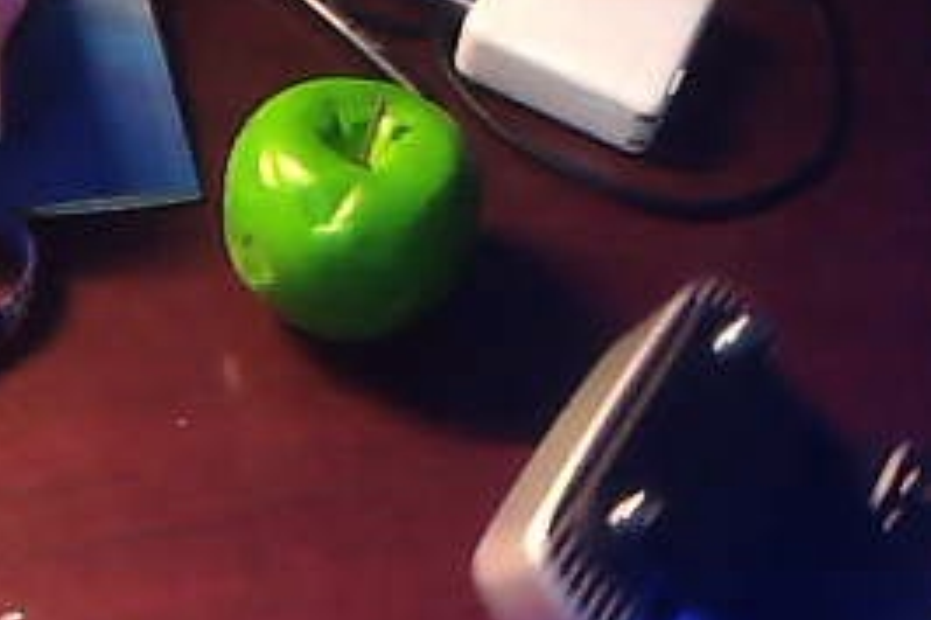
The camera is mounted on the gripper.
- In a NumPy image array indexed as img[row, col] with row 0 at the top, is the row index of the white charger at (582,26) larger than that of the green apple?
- no
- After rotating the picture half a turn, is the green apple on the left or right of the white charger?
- right
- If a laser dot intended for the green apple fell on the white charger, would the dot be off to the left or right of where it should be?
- right
